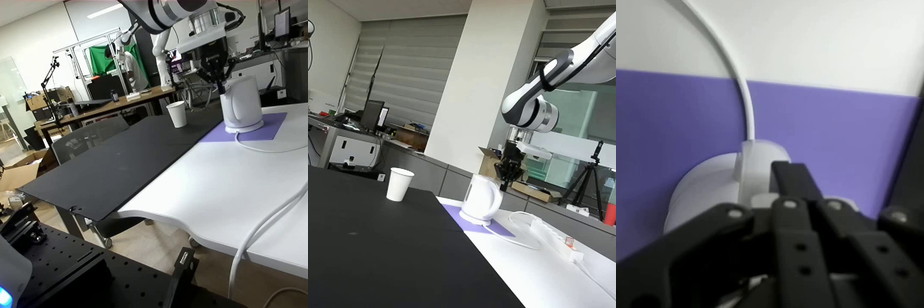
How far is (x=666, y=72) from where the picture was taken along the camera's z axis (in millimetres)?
309

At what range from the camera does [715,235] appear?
10.8cm

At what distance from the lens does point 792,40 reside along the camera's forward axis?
1.006 ft

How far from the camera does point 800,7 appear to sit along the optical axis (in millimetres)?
298

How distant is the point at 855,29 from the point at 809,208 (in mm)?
212

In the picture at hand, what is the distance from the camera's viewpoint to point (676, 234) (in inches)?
4.23

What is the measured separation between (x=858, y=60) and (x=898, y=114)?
2.23 inches

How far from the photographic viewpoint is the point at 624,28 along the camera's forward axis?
29.4 cm

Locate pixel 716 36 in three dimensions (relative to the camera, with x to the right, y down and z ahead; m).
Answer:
(-0.041, -0.090, 0.297)

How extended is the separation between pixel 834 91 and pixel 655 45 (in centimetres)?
14.6

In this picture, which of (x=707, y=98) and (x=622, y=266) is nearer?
(x=622, y=266)

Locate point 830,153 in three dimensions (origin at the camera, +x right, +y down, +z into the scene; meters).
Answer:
(0.050, 0.000, 0.348)

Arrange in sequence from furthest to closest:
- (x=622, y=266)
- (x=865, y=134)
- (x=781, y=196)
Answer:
1. (x=865, y=134)
2. (x=781, y=196)
3. (x=622, y=266)

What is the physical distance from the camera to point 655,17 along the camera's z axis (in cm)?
29.2

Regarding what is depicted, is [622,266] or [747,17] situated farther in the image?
[747,17]

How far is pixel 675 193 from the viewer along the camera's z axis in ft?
1.14

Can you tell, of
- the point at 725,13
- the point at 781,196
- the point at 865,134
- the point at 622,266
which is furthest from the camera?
the point at 865,134

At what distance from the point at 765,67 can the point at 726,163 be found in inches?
3.35

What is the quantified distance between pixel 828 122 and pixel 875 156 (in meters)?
0.05

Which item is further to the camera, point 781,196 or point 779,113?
point 779,113

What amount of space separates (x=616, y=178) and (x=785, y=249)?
28.5 centimetres

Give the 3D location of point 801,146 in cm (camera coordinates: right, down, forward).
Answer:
(2.6, -0.7, 34.4)

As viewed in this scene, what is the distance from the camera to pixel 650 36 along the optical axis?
297 millimetres
